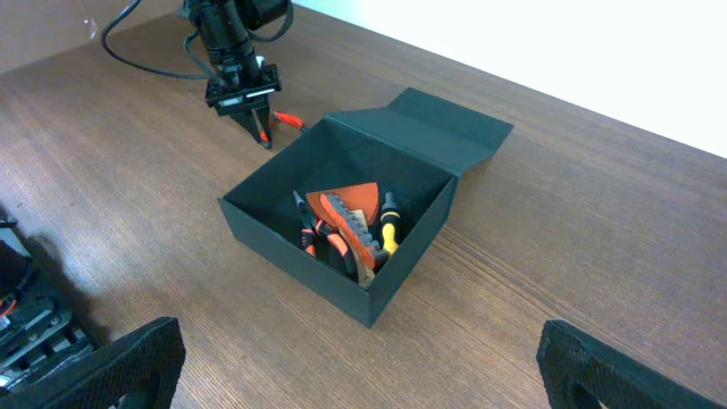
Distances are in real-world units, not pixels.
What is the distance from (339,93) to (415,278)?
39.6 cm

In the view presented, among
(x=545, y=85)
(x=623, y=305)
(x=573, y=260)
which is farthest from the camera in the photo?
(x=545, y=85)

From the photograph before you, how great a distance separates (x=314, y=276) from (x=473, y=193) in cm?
25.8

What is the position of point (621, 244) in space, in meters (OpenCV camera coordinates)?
(0.327, 0.052, 0.456)

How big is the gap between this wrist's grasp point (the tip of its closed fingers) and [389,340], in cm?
30.5

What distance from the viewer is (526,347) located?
0.374 m

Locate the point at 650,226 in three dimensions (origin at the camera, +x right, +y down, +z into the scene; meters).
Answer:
(0.377, 0.031, 0.475)

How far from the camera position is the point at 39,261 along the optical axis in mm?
445

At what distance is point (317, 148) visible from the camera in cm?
50.7

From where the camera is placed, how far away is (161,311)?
1.315 ft

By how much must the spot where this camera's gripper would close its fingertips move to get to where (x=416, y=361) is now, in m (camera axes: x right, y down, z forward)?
(0.056, 0.123, 0.271)

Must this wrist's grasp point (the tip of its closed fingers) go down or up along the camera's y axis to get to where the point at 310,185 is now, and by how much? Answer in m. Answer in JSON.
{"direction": "up", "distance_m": 0.059}

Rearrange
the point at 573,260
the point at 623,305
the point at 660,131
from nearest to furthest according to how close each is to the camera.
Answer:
the point at 623,305
the point at 573,260
the point at 660,131

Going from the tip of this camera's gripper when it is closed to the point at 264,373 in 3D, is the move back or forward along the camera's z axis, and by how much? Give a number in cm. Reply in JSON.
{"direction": "forward", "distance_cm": 26.4}

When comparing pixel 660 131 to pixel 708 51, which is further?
pixel 660 131

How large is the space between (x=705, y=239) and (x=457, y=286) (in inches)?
13.08

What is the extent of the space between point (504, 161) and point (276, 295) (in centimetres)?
38.2

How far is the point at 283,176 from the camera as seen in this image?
0.475 metres

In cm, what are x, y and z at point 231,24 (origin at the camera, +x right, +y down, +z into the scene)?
(-15.5, -21.5, 44.0)

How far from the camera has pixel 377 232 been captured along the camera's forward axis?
462 millimetres

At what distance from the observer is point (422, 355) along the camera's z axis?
0.370 metres

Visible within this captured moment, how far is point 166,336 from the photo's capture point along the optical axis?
88mm

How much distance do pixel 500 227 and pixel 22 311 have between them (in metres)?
0.535

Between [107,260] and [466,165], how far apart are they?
1.489 feet

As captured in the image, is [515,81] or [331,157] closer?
[331,157]

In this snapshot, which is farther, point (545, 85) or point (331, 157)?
point (545, 85)

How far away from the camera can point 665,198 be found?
0.506 meters
